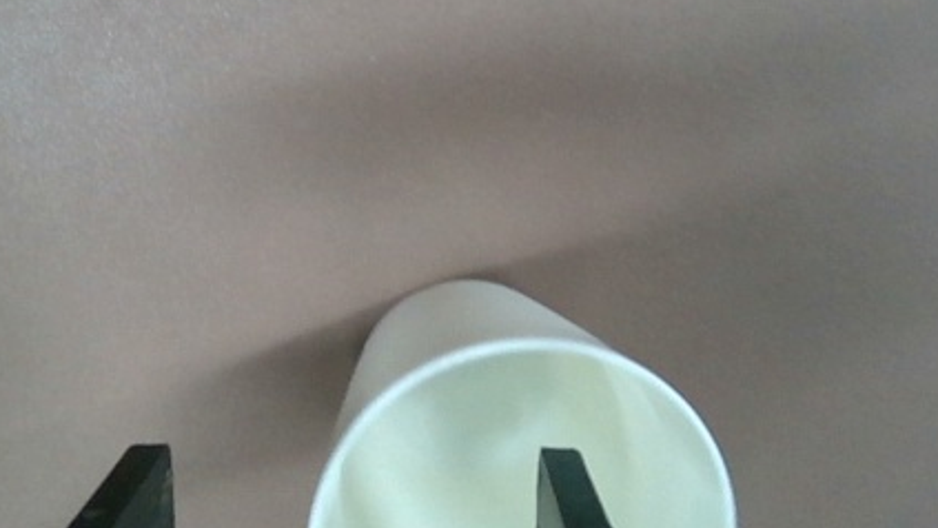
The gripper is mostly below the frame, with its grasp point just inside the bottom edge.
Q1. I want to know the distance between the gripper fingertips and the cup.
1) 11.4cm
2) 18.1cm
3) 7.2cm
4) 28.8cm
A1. 3

